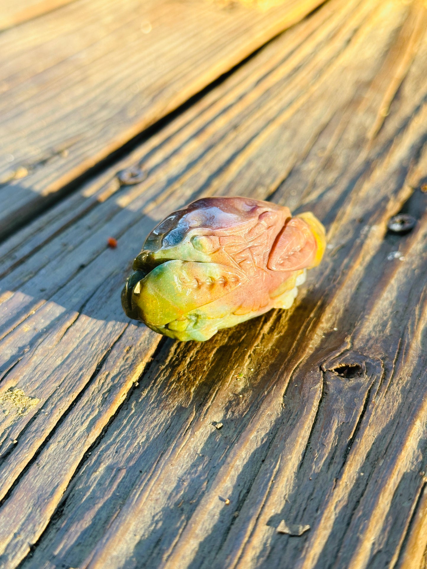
Calculate the distance from the polished jasper crab figurine at pixel (221,265) to pixel (109,300). Measure in inches. A rough figure will do. Tell me briefly. Answer: About 2 in, straight-line.
What is the Euclidean distance between pixel (348,269) and pixel (200,483), in inches? A rough figure will do. Tell me briefly. Answer: My estimate is 3 in.
How far is the polished jasper crab figurine at pixel (221,265) from where the picture was taken, in inches? A rough figure will do. Tell me briefly. Answer: Roughly 8 in from the viewpoint.
Checking: how far is pixel (200,483) from my camera right now, in inches? A rough figure will do. Tell me briefly. Answer: About 7 in.
Give the depth of pixel (348,269) relative to the camera. Measure in inches. A rough figure will do. Tell me briefly. Answer: 9 in from the camera.
I'd like the distance from the camera to pixel (109,300). Measure in inches. A rough figure will do. Tell me briefly. Answer: Its depth is about 9 in.
What's the range from the camera to pixel (374,375), in inches? A rough figure will do. Tell me briefly. Answer: The camera is 8 in from pixel (374,375).
